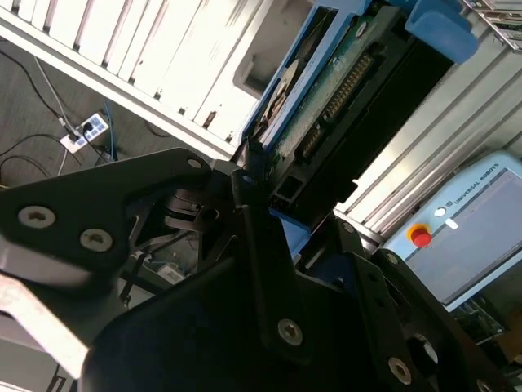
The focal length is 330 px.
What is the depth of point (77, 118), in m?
1.356
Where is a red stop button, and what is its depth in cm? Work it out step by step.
Position in the image: (421, 237)
Edges: (414, 230), (428, 244)
Apparent span = sqrt((428 - 414)^2 + (244 - 230)^2) = 20 px
True span: about 3.2 cm
Distance = focal length * true span / apparent span = 330 * 3.2 / 20 = 52.8 cm
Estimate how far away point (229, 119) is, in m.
0.485
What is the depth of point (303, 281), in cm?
9.0
